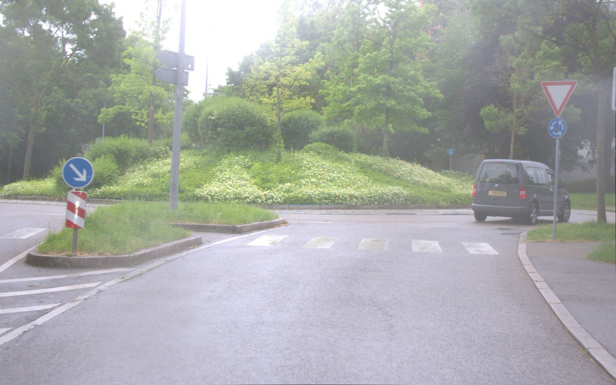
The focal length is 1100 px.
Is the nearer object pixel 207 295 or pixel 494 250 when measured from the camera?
pixel 207 295

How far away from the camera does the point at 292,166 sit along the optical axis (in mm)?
39188

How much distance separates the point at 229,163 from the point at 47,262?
82.2ft

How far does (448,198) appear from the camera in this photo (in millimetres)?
37738

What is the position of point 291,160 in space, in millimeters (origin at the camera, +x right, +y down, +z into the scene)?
(-508, -1012, 39415)

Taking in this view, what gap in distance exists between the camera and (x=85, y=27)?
59.1 metres

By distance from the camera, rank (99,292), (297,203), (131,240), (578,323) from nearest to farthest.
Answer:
(578,323), (99,292), (131,240), (297,203)

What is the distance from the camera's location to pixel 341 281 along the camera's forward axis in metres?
15.2

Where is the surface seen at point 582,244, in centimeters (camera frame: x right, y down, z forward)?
(570, 116, 2267)

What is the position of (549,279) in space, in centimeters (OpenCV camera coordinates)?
(346, 129, 1565)

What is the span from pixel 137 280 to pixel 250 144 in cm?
2624

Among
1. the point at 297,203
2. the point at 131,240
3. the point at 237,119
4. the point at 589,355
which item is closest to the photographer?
the point at 589,355

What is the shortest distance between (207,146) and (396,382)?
33905 millimetres

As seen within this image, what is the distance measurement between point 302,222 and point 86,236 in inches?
473

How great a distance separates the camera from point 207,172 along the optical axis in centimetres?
3939

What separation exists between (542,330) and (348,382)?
3.45m

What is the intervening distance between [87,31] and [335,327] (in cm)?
5084

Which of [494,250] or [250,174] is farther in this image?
[250,174]

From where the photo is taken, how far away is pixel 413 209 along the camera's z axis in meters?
36.1

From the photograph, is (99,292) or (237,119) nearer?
(99,292)

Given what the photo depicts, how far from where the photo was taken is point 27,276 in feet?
48.6

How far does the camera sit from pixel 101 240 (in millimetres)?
17252

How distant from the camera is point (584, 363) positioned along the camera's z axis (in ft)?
29.8
